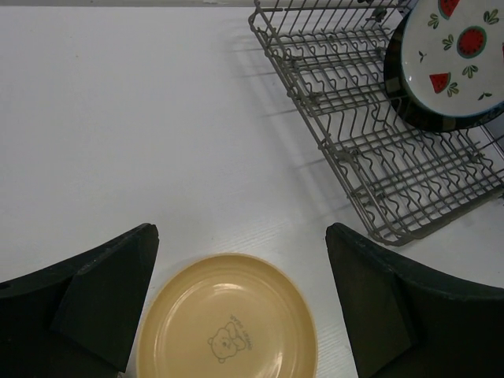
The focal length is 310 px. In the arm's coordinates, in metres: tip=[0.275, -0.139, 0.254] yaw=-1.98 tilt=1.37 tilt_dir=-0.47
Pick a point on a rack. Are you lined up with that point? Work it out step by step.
Rack: pixel (370, 150)
Going straight down, the gripper lands at: (192, 299)
Gap right in the picture ≈ 0.283 m
Gap up in the picture ≈ 0.256 m
Picture right, in the arm's axes = (cos(yaw), sin(yaw)) = (cos(-1.98), sin(-1.98)) = (-0.398, -0.917)
Picture up, in the arm's axes = (-sin(yaw), cos(yaw)) = (0.917, -0.398)
Move = gap right × picture right + gap up × picture up = 0.283 × (-0.398, -0.917) + 0.256 × (0.917, -0.398) = (0.122, -0.361) m
New position = tip + move = (0.275, -0.139) + (0.122, -0.361) = (0.397, -0.500) m
Length of the move = √(0.122² + (-0.361)²) = 0.381 m
Lined up (within 0.02 m)? 0.381 ≥ 0.02, so no
